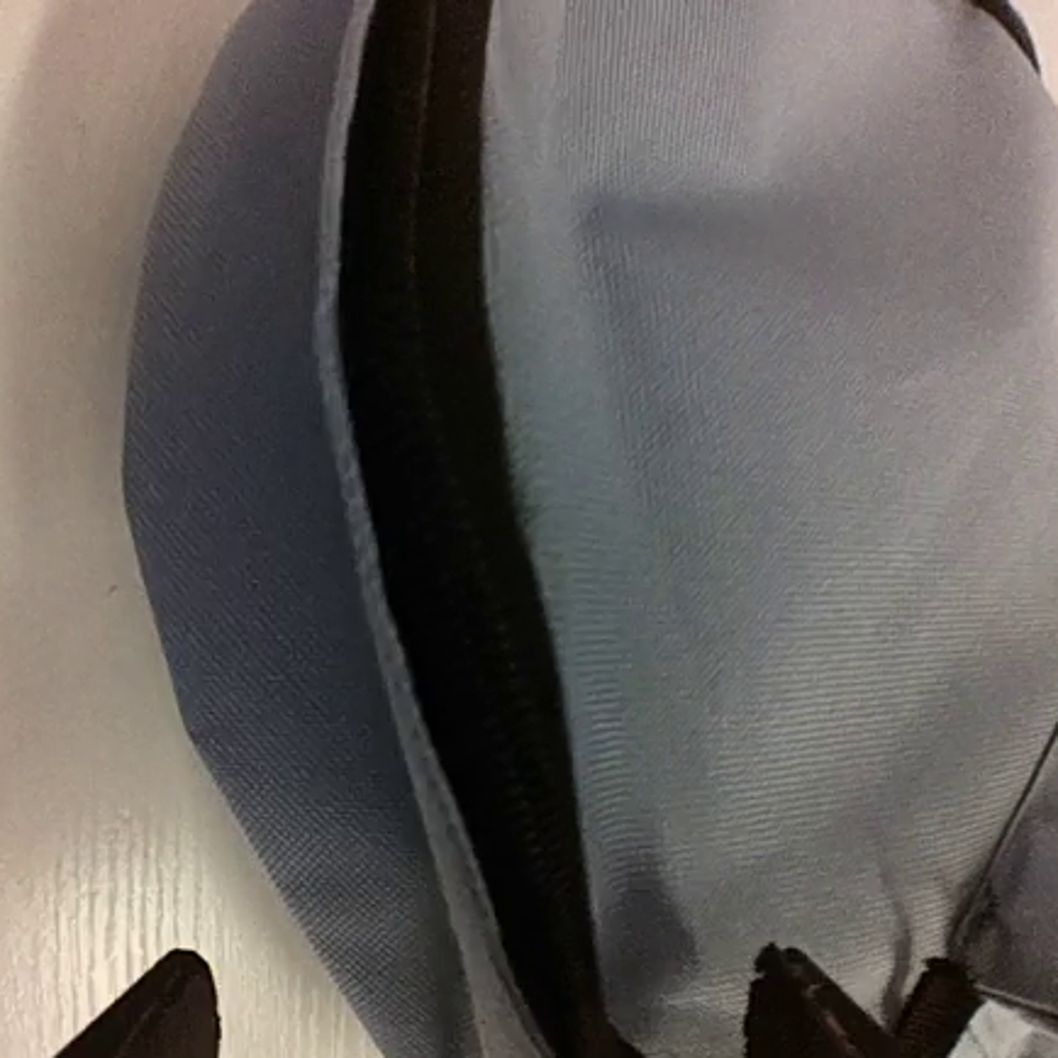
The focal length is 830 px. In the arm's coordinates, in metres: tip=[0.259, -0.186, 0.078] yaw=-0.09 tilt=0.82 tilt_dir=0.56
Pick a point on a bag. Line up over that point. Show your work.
Bag: at (700, 542)
Spot straight below the gripper: (256, 847)
Error right in the picture ≈ 0.096 m
Error up in the picture ≈ 0.059 m
Picture right, in the arm's axes = (cos(yaw), sin(yaw)) = (cos(-0.09), sin(-0.09)) = (0.996, -0.090)
Picture up, in the arm's axes = (-sin(yaw), cos(yaw)) = (0.090, 0.996)
Move = error right × picture right + error up × picture up = 0.096 × (0.996, -0.090) + 0.059 × (0.090, 0.996) = (0.101, 0.050) m
Target = tip + move = (0.259, -0.186) + (0.101, 0.050) = (0.360, -0.136) m
Length of the move = √(0.101² + 0.050²) = 0.113 m
Lined up to begin with (within 0.02 m)? 0.113 ≥ 0.02, so no
